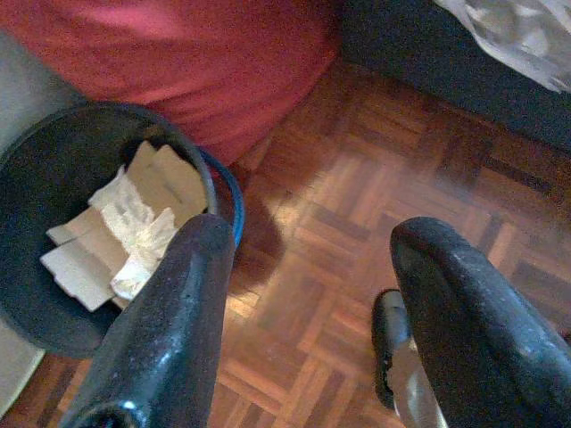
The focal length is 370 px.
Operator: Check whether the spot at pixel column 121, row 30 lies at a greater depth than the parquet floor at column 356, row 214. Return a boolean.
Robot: false
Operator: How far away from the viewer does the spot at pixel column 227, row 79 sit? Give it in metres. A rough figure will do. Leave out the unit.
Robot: 0.50
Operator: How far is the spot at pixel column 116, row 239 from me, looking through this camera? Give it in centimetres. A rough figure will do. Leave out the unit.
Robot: 57
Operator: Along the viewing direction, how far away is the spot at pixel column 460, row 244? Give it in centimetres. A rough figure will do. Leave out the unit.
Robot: 8
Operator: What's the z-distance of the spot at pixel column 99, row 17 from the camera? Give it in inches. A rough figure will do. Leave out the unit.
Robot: 13
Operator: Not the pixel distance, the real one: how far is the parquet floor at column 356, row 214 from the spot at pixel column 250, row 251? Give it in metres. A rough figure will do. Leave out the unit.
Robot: 0.21
